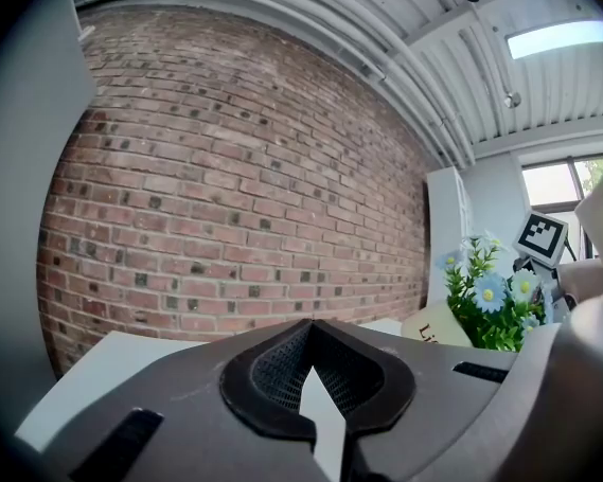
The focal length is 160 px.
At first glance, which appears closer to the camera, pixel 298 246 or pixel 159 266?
pixel 159 266

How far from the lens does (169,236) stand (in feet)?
1.336

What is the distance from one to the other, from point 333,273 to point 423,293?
1.056 metres

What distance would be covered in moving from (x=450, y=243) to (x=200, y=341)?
1.582m

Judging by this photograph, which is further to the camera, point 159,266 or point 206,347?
point 159,266

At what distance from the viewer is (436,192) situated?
1.082m

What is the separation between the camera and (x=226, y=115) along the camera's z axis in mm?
485

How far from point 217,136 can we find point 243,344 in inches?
25.30

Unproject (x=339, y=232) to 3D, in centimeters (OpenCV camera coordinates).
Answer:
(17.1, -3.8, 70.7)

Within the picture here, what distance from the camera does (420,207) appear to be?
1152 millimetres

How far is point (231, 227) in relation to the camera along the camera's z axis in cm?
50.0

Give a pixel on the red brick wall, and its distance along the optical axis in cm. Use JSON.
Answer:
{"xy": [231, 184], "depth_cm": 50.0}

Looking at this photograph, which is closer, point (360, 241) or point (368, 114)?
point (360, 241)

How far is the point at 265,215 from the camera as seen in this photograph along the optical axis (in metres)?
0.555

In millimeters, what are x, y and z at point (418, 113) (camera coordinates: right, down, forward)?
(1089, -1215, 1067)

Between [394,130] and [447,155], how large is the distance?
117.0 cm

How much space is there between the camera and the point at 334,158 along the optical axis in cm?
71.6

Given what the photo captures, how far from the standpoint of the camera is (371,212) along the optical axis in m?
0.823
